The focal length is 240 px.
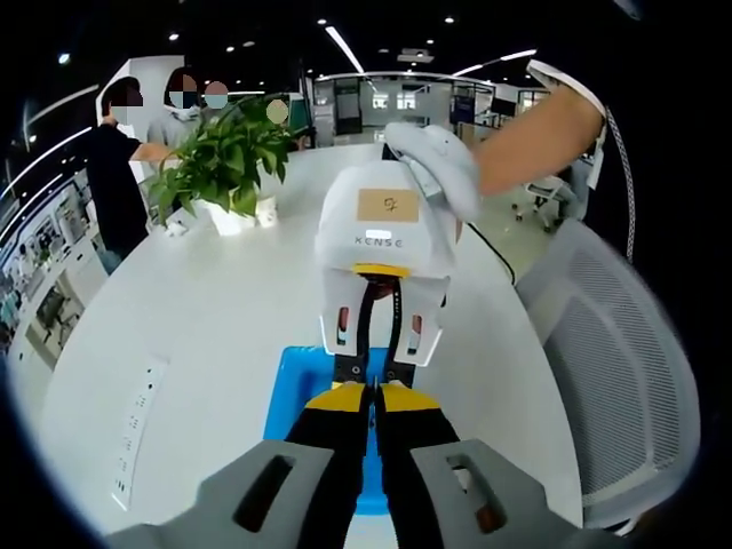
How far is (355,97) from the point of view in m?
4.202

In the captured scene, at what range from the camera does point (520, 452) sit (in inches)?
6.70

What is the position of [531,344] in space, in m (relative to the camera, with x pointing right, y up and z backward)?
(0.228, -0.098, -0.277)

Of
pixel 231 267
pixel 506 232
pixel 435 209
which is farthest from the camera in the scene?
pixel 506 232

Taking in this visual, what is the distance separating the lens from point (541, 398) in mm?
214

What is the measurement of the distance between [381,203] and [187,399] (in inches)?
13.74

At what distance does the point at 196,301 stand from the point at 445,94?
551.0cm

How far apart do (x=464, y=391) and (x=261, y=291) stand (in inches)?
13.89

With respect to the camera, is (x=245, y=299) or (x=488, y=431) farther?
(x=245, y=299)

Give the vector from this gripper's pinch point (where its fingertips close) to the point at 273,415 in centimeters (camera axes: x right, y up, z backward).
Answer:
(-9.5, -7.5, -7.3)

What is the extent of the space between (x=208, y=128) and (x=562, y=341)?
0.824 m

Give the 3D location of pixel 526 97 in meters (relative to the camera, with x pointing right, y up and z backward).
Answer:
(3.424, 3.891, -3.351)

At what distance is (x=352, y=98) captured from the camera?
4219 mm

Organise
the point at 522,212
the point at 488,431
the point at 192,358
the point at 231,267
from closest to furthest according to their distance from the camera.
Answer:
the point at 488,431 < the point at 192,358 < the point at 231,267 < the point at 522,212

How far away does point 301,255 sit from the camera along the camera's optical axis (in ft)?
1.535

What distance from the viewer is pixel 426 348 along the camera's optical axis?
15.5cm

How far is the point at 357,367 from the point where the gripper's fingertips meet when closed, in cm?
4.6

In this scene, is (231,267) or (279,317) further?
(231,267)

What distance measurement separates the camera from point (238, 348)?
0.301 metres

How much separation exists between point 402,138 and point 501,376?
284 mm

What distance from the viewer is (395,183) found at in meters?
0.098

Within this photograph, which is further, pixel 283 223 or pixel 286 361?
pixel 283 223

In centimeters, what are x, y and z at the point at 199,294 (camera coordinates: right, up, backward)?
(-33.7, -3.8, -39.1)

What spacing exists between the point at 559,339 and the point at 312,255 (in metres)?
0.463

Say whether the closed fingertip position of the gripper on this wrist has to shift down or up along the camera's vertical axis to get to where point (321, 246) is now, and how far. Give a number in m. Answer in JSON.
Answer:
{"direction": "up", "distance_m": 0.071}

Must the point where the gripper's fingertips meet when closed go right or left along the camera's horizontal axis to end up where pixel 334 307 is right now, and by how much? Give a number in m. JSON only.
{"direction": "left", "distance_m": 0.028}

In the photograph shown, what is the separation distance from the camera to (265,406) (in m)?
0.236
